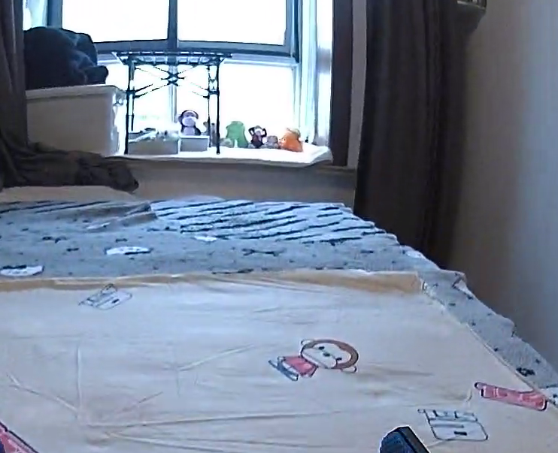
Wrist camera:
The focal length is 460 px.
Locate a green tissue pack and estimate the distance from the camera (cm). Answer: Can't see any green tissue pack
